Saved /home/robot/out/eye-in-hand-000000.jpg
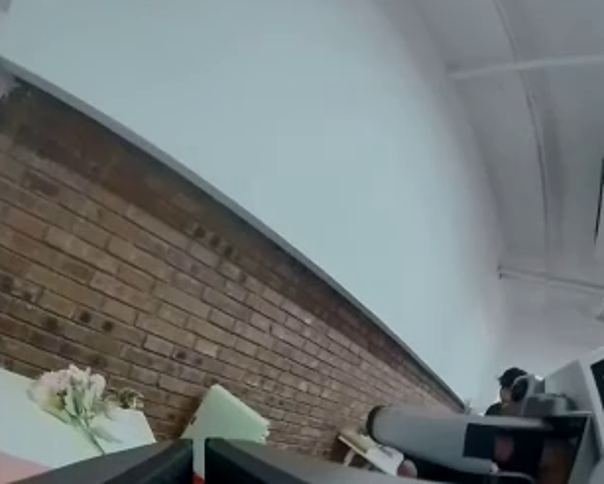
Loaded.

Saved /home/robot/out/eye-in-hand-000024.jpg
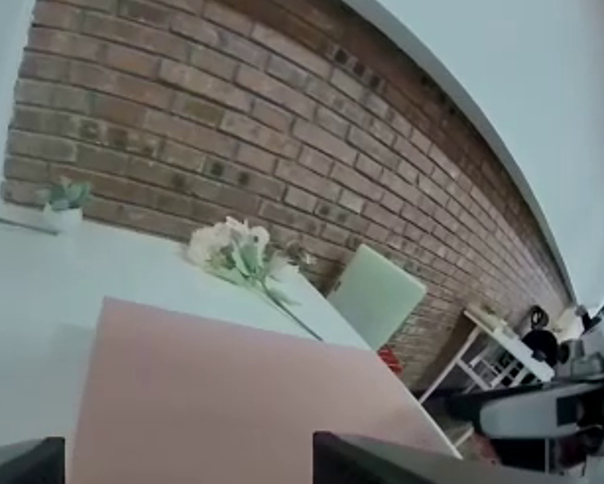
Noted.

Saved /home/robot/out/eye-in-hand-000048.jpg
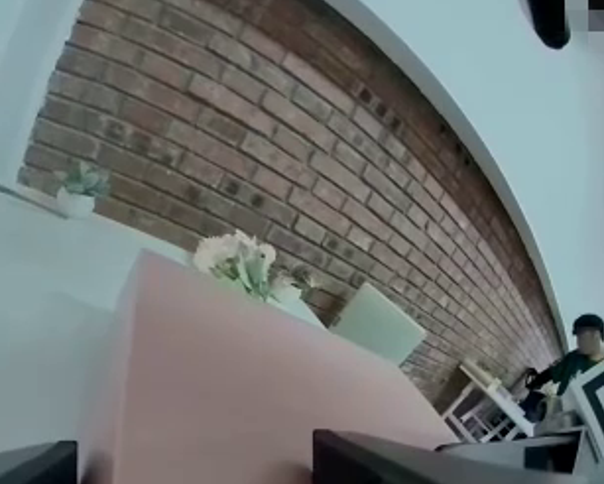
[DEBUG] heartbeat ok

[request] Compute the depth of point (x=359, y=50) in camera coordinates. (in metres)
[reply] 0.82 meters
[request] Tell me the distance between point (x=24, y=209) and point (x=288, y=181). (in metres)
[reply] 0.65 meters
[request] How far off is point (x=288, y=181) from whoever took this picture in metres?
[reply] 0.84 meters
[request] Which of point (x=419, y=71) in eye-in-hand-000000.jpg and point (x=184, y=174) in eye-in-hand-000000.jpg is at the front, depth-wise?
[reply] Point (x=184, y=174) in eye-in-hand-000000.jpg
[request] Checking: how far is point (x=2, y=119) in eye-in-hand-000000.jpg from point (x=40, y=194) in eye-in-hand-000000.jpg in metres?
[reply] 0.24 meters
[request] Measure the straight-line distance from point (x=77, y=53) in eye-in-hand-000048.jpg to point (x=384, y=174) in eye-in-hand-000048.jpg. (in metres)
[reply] 0.89 meters
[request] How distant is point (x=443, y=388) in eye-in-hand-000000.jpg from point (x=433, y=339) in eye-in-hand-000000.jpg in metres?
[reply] 1.16 meters
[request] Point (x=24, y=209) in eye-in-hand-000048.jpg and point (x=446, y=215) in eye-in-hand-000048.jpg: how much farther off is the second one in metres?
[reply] 0.88 meters
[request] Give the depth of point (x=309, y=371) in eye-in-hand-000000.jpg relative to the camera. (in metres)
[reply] 1.41 meters
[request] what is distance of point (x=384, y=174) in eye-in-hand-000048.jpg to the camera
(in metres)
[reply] 0.99 meters
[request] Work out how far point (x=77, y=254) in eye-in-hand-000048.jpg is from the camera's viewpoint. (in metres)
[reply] 0.29 meters
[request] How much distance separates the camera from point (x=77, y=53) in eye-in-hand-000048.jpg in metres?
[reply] 0.50 meters
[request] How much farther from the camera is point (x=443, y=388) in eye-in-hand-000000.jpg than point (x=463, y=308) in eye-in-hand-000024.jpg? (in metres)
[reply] 1.08 meters
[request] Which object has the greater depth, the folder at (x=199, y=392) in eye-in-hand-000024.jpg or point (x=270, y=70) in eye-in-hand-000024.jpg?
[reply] Point (x=270, y=70) in eye-in-hand-000024.jpg
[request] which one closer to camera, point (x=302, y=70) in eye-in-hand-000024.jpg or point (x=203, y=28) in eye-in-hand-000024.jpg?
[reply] Point (x=203, y=28) in eye-in-hand-000024.jpg
